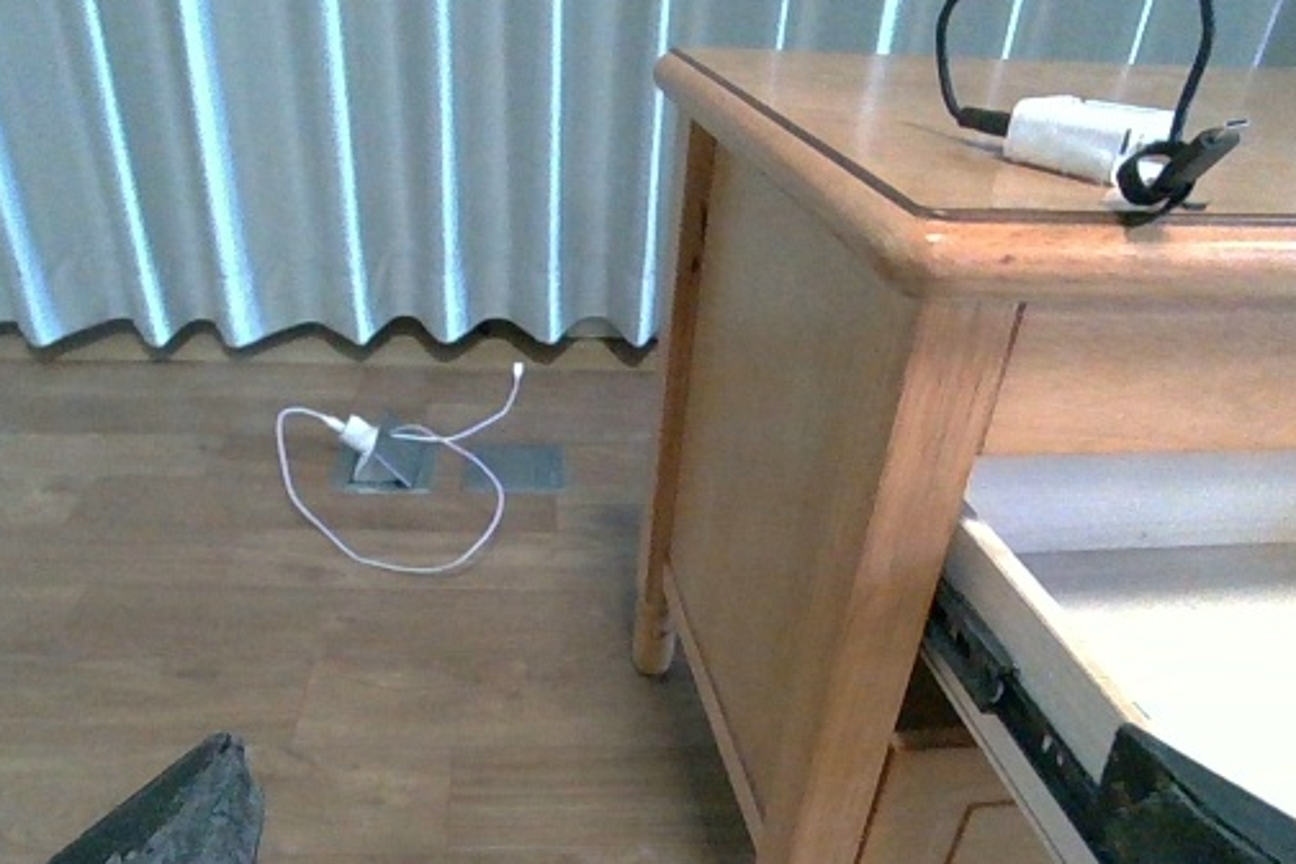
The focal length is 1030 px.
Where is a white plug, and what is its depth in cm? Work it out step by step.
Position in the image: (1071, 135)
Edges: (1080, 178), (1092, 101)
Apparent size = √((1092 − 1080)² + (178 − 101)²) = 78 px
Physical size ≈ 2.9 cm
Distance = focal length × physical size / apparent size = 1030 × 2.9 / 78 = 38.3 cm
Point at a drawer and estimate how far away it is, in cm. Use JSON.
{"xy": [1197, 597], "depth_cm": 52.5}
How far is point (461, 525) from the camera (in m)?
1.183
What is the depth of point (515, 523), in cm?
119.2
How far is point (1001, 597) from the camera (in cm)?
40.4
